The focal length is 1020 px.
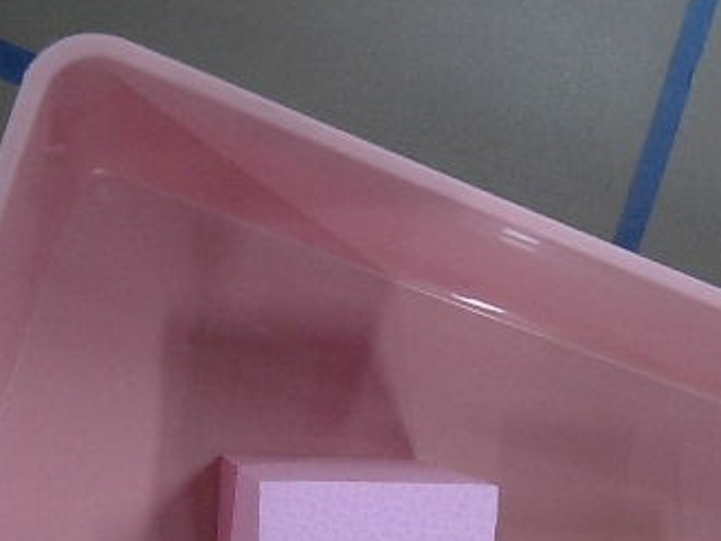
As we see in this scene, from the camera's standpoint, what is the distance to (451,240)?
25.1 cm

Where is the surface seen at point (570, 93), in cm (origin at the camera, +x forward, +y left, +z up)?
(33.0, -6.7, 5.6)

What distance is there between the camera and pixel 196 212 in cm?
30.0

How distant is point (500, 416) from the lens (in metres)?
0.32

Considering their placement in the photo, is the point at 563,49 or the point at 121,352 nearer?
the point at 121,352

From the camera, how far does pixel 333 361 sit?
308 mm

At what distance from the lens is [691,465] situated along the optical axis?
0.34 m

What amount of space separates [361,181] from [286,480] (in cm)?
7.4

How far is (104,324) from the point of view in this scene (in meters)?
0.29

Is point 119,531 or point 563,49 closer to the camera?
point 119,531

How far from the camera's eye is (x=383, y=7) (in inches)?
12.42

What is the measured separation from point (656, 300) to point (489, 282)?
0.178 feet

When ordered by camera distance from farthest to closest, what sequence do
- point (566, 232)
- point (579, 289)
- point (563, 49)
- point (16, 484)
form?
point (563, 49) > point (16, 484) > point (579, 289) > point (566, 232)

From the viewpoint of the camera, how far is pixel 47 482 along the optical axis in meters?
0.29

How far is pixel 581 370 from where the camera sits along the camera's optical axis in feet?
1.08

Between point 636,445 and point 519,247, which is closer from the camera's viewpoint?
point 519,247

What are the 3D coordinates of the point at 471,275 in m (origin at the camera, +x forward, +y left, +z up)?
(0.284, -0.031, -0.002)

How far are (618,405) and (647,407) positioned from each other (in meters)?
0.01

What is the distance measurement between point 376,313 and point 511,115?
0.249ft

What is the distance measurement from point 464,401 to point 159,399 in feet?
0.31

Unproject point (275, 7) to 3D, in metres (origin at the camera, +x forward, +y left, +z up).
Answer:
(0.307, 0.025, 0.077)

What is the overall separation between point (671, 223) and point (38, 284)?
20.0 cm

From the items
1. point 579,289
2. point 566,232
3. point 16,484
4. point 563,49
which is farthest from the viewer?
point 563,49
